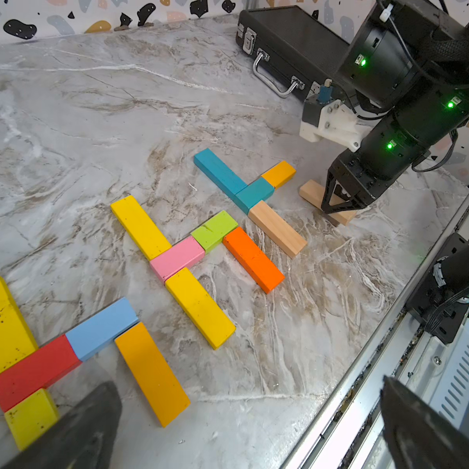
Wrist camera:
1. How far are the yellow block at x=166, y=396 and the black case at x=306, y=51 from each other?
61.4cm
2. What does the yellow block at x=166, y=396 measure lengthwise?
8.8cm
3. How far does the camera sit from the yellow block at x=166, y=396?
24.4cm
